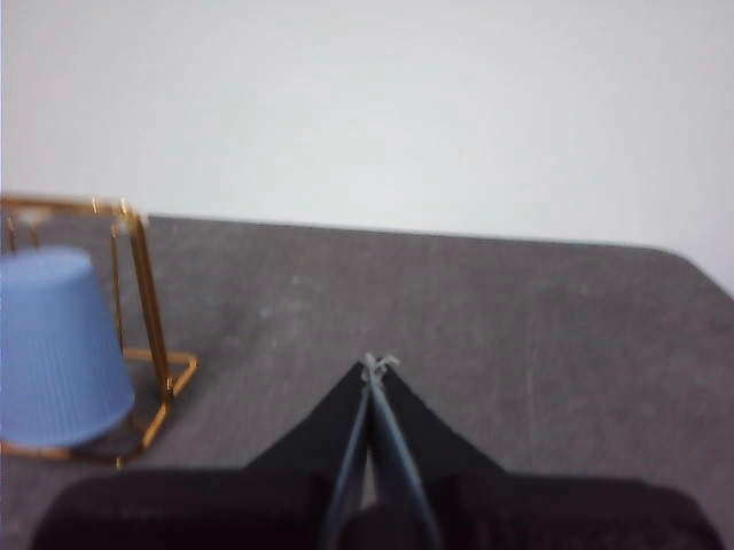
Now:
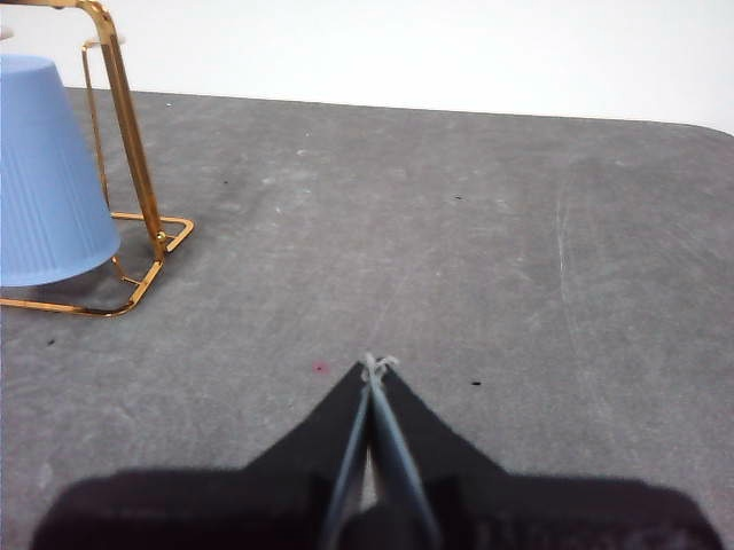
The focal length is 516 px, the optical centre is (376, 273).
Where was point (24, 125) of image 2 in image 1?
[66, 315]
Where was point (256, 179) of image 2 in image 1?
[255, 311]
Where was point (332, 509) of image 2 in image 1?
on the gripper
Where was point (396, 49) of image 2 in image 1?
[383, 181]
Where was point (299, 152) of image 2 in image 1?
[295, 281]
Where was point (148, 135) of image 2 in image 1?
[156, 263]
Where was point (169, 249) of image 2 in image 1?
[174, 392]
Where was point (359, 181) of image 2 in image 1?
[348, 312]
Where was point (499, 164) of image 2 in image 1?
[475, 292]
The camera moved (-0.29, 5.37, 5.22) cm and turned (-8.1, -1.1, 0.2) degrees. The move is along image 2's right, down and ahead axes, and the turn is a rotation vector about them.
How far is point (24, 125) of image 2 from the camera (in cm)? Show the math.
Match in image 1: (66, 315)
Lens distortion: small
Without the rotation = (66, 315) rotated by (8.1, 1.1, -0.2) degrees = (80, 243)
Shift in y = 243 − 125 = 118 px
Pixels from centre = 243 − 273 = -30 px
Depth = (focal length × move down − pixels from centre × move ahead) ÷ shift = (516 × 5.37 − (-30) × 5.22) ÷ 118 = (2770.92 − (-156.6)) ÷ 118 = 2927.52 ÷ 118 = 24.8 cm
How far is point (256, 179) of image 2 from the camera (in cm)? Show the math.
Match in image 1: (255, 311)
Lens distortion: small
Without the rotation = (255, 311) rotated by (8.1, 1.1, -0.2) degrees = (265, 238)
Shift in y = 238 − 179 = 59 px
Pixels from centre = 238 − 273 = -35 px
Depth = (focal length × move down − pixels from centre × move ahead) ÷ shift = (516 × 5.37 − (-35) × 5.22) ÷ 59 = (2770.92 − (-182.7)) ÷ 59 = 2953.62 ÷ 59 = 50.1 cm
